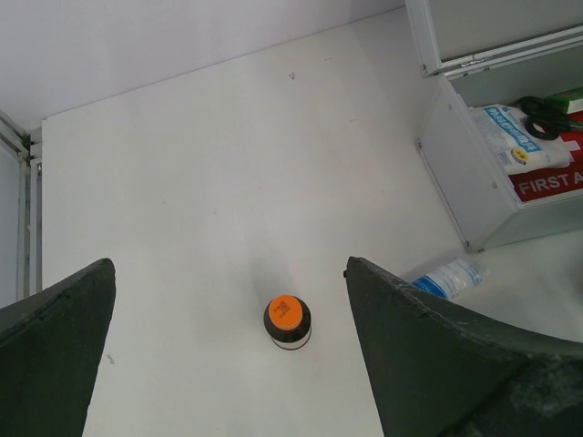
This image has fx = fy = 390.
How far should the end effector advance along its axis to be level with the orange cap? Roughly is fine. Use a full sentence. To be level with the orange cap, the gripper must still advance 73 mm.
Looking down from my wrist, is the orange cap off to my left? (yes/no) no
